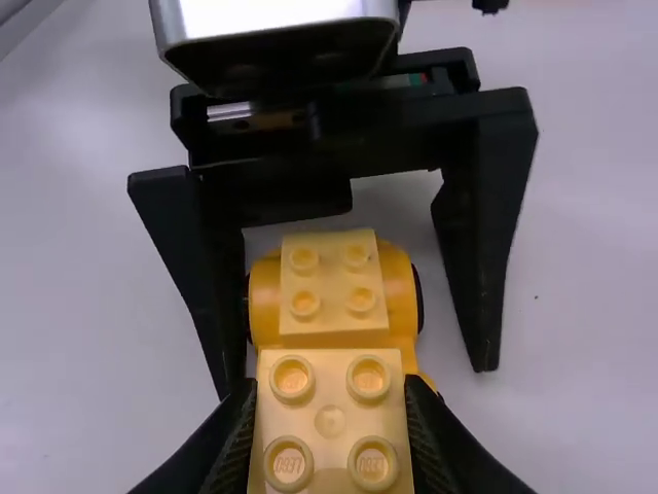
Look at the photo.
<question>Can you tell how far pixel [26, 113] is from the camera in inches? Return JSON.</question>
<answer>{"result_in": 10.6}</answer>
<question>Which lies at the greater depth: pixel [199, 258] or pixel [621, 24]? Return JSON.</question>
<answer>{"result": "pixel [621, 24]"}</answer>
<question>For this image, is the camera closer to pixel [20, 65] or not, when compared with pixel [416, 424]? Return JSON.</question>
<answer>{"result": false}</answer>
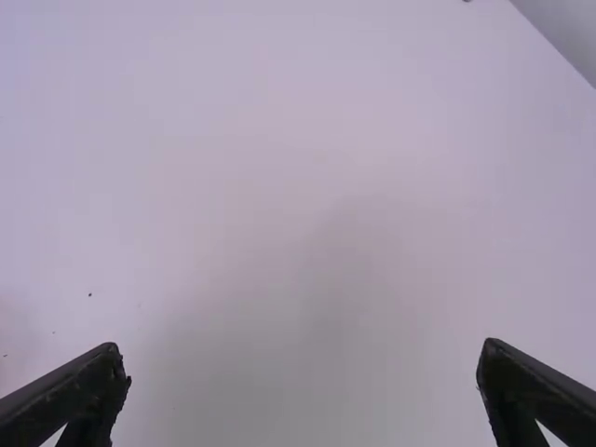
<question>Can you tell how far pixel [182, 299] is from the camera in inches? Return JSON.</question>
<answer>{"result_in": 6.9}</answer>
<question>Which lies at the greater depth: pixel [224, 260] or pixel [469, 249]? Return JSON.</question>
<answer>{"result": "pixel [469, 249]"}</answer>
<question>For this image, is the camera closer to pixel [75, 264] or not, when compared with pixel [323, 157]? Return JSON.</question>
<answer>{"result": true}</answer>
